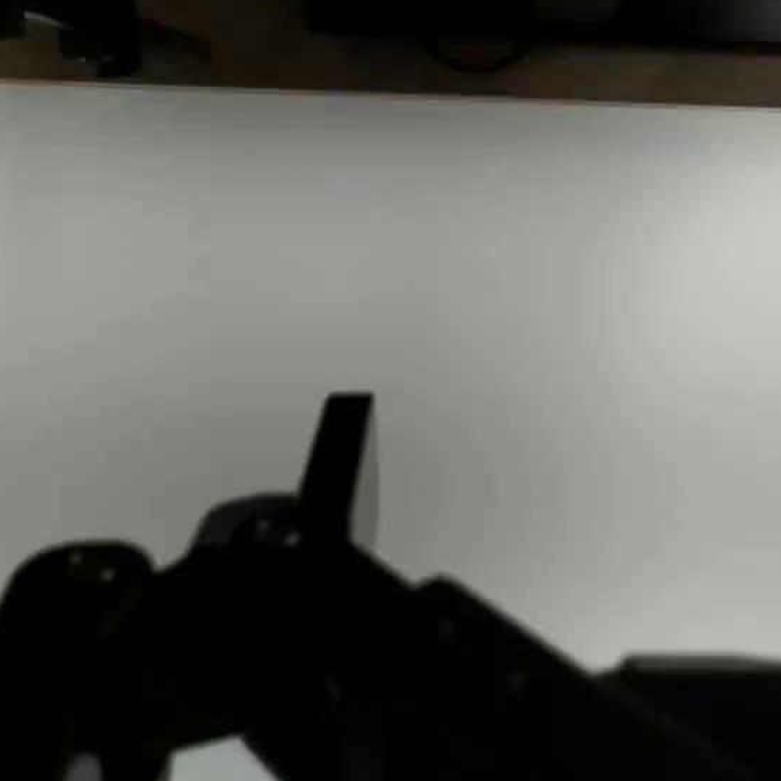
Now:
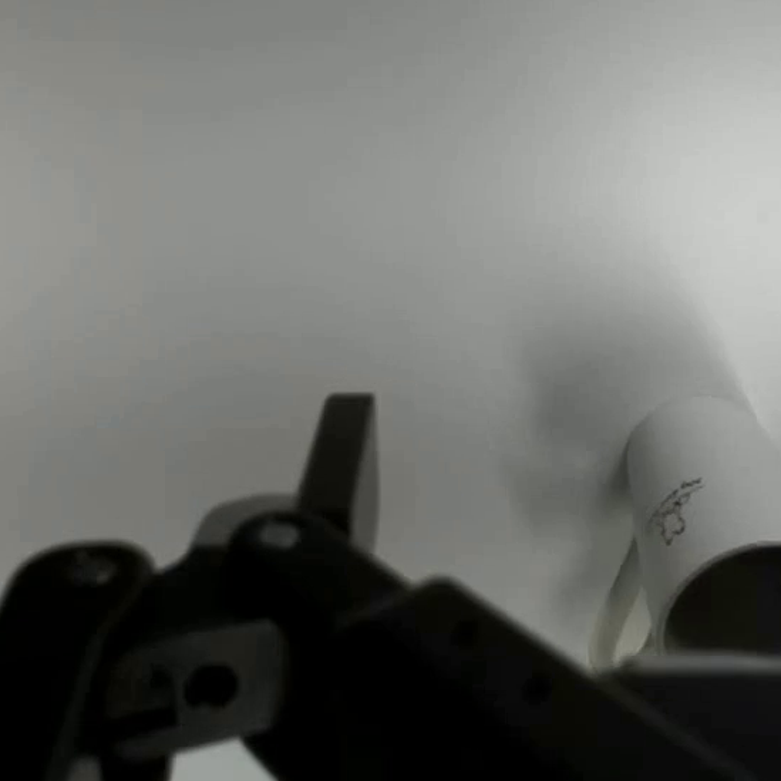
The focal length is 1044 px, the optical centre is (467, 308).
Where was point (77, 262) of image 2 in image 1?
hidden
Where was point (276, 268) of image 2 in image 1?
hidden
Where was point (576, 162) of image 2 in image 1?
hidden
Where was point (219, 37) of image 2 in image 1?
[212, 487]
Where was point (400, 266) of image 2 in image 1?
hidden
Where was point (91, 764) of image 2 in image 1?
on the gripper
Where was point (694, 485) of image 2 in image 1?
out of view
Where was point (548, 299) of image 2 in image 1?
hidden
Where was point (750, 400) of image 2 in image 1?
out of view
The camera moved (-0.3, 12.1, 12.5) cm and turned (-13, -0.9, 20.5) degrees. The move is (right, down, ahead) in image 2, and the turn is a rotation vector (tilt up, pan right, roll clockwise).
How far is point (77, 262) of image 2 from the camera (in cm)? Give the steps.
In image 1: hidden, so can't triangulate
Estimated depth ~ 46.3 cm
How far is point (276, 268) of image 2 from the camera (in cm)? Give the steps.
In image 1: hidden, so can't triangulate
Estimated depth ~ 46.6 cm
